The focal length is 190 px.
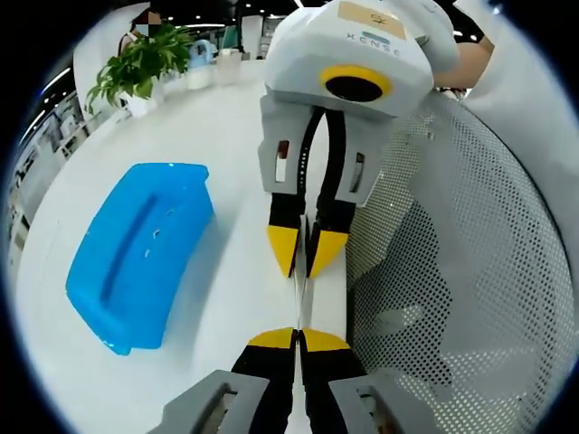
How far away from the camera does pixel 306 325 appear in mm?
141

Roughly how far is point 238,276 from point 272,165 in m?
0.098

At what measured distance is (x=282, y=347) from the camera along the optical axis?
0.267 feet

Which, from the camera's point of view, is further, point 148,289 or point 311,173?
point 311,173

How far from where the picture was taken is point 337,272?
0.552ft

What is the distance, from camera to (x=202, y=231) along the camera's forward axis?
0.174 metres

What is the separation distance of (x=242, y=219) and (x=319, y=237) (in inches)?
3.66

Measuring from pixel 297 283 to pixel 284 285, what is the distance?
1.1 cm

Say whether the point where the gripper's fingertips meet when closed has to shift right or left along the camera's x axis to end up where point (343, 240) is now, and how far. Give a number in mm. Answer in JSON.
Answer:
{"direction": "right", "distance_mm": 28}

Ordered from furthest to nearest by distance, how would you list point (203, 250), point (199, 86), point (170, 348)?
point (199, 86) → point (203, 250) → point (170, 348)

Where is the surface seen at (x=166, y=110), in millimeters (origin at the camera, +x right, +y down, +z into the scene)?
(-395, -370, 364)

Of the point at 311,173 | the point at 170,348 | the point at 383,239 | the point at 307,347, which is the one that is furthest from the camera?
the point at 311,173

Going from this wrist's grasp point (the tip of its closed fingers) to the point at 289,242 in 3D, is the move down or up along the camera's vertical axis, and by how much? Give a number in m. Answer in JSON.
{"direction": "up", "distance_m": 0.054}

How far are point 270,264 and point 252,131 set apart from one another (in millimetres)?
242

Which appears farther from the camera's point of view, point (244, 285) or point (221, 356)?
point (244, 285)

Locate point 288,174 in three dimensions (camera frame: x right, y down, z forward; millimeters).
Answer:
(-7, -38, 114)

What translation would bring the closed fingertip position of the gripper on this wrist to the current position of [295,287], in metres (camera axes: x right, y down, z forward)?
(-0.008, -0.016, 0.042)

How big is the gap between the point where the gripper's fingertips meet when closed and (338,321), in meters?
0.043

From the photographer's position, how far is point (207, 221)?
0.589ft

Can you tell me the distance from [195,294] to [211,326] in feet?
0.105

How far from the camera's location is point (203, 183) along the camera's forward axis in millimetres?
151

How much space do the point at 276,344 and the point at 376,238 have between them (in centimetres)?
15.6

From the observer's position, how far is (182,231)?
5.46 inches

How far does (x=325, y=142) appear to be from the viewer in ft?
0.922

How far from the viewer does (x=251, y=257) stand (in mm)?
168

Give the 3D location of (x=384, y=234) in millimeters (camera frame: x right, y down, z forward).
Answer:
(92, -2, 193)

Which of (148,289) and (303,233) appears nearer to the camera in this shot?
(148,289)
